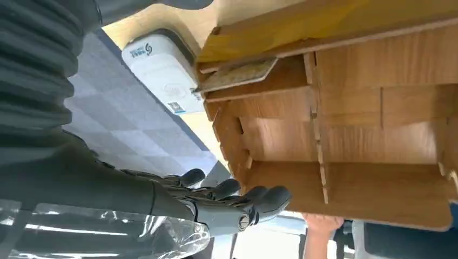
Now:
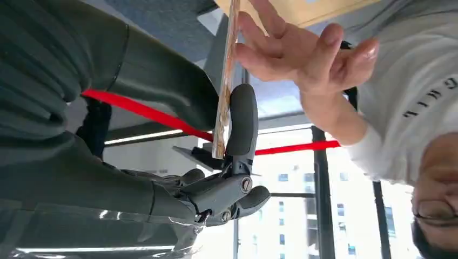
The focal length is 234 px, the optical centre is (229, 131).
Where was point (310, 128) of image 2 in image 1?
[299, 235]
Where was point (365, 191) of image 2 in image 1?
out of view
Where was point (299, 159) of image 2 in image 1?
out of view
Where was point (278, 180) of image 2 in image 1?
out of view
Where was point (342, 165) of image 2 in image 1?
out of view
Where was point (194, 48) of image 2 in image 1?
hidden
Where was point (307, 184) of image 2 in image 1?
out of view
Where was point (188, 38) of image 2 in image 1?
hidden
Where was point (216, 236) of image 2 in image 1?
out of view
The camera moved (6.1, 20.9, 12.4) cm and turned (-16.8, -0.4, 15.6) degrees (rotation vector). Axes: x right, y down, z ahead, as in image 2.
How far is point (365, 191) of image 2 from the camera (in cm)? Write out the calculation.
Same point in image 1: out of view, so can't triangulate
Estimated depth ~ 287.9 cm
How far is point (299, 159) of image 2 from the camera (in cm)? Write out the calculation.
Same point in image 1: out of view, so can't triangulate
Estimated depth ~ 339.1 cm
